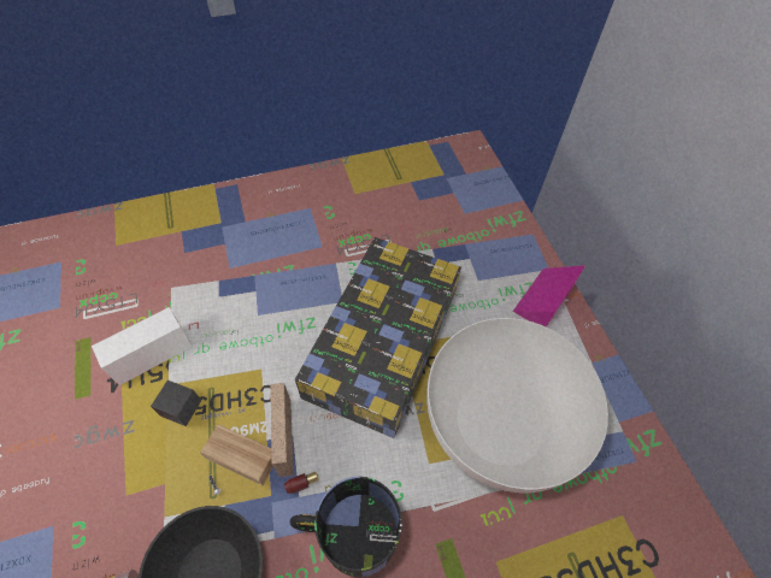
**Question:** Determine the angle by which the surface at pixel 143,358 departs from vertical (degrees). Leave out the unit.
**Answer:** 0

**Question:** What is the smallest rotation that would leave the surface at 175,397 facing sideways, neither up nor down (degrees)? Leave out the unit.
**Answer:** 90

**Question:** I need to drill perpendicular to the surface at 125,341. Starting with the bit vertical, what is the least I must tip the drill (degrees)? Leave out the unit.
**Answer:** 0

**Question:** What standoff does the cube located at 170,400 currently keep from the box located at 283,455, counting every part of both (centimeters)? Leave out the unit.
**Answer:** 10

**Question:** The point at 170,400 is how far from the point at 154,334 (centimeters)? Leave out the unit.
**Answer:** 9

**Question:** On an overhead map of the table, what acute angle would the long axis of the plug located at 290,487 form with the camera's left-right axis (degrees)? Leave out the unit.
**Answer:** 22

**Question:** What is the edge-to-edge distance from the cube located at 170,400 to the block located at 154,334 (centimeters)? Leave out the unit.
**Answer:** 5

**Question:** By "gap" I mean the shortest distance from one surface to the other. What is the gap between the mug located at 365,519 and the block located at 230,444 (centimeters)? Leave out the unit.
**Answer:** 6

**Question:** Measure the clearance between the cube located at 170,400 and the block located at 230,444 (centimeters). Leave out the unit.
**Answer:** 5

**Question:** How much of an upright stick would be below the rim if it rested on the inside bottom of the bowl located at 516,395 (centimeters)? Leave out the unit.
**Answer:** 8

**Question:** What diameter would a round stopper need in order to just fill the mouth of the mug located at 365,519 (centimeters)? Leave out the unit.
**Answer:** 8

